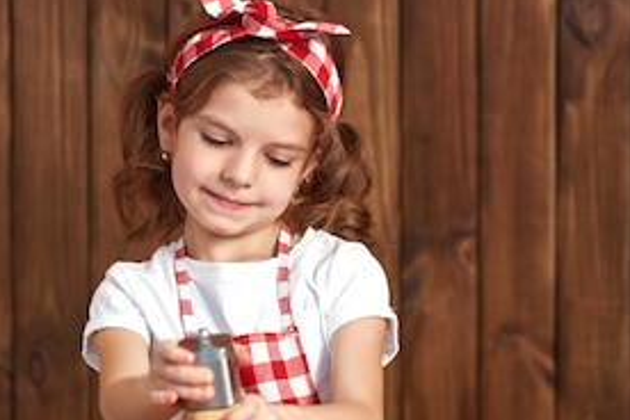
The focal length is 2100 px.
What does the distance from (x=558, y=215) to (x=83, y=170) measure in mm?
816

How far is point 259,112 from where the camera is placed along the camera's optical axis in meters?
2.48

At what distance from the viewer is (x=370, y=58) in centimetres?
358

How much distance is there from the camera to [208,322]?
2640 millimetres

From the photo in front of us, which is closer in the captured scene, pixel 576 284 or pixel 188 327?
pixel 188 327

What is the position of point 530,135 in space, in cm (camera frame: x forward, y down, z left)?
(360, -13, -37)

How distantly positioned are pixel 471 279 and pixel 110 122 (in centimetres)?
67

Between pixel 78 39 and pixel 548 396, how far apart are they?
3.32ft

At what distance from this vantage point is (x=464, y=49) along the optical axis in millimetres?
3588

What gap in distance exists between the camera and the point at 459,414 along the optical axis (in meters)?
3.64

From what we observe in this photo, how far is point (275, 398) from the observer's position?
259 cm

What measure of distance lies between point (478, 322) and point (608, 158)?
0.36 m

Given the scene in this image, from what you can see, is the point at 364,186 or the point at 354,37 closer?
the point at 364,186

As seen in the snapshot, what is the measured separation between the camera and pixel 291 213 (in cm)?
272

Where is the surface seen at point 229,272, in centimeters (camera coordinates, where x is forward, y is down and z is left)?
(263, 8, 11)

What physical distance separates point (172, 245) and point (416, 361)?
102cm

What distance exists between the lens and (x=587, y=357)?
11.9ft

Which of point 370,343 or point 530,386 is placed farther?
point 530,386

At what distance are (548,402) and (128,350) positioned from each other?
127cm

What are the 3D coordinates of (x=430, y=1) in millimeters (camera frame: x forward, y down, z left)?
(3583, -355, -196)

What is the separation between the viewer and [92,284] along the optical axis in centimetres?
358
